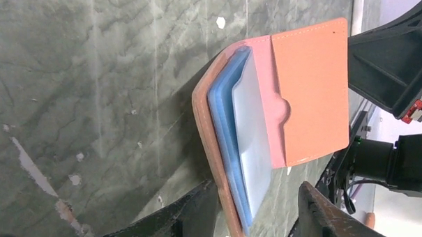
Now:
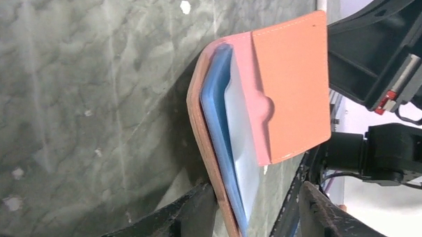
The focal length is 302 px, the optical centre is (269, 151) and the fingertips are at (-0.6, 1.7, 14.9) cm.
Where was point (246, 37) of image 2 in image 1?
[266, 41]
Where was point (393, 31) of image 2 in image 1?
out of view
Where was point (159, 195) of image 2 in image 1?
[187, 184]
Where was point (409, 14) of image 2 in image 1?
out of view
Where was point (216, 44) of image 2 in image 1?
[237, 46]
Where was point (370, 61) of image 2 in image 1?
[401, 70]
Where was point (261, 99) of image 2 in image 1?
[278, 101]
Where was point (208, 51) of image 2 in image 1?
[228, 52]
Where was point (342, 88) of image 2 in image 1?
[371, 95]
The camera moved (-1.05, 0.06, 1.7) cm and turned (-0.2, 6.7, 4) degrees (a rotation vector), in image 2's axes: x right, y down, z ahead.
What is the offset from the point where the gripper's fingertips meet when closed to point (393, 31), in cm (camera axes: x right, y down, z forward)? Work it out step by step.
In image 1: out of view, so can't triangulate
Depth by eye ~ 21.8 cm
Right of the camera ~ 9.1 cm
Down from the camera ~ -8.7 cm
Offset = (right, down, depth) - fingertips = (9.1, -8.7, 21.8) - (-0.6, 1.7, 14.9) = (9.7, -10.4, 6.9) cm
Between the fingers? no
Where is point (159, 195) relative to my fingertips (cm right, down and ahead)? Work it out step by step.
In image 1: (187, 184)
Lens distortion: small
Without the rotation = (187, 184) rotated by (0.2, -6.7, -4) degrees = (150, 191)
Parallax in x = 150 - 159 = -9 px, too small to triangulate
Depth by eye ~ 14.6 cm
Right of the camera = (x - centre x) * depth / focal length = (159 - 269) * 14.6 / 302 = -5.3 cm
Down from the camera = (y - centre y) * depth / focal length = (195 - 151) * 14.6 / 302 = 2.1 cm
Offset = (right, down, depth) - fingertips = (-5.3, 2.1, 14.6) - (-0.6, 1.7, 14.9) = (-4.7, 0.4, -0.3) cm
Between the fingers? maybe
